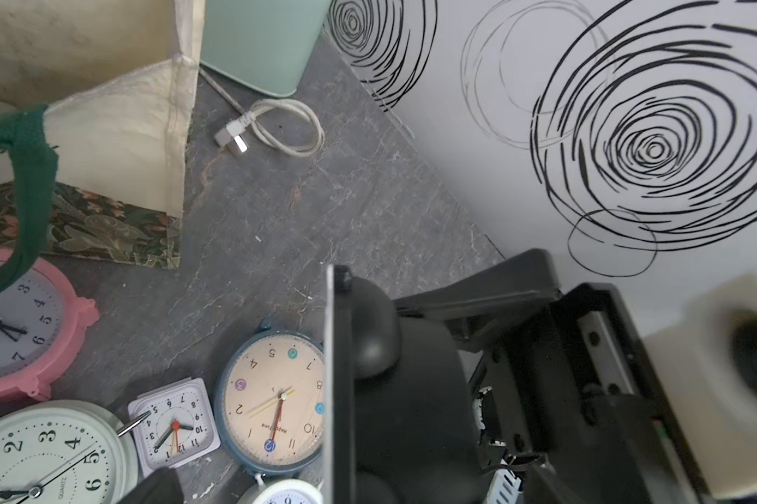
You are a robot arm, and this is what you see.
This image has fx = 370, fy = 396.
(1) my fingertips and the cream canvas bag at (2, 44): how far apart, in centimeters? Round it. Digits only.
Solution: 36
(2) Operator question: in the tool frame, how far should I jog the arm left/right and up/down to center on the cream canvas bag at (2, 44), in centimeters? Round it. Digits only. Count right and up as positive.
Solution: [-25, 11]
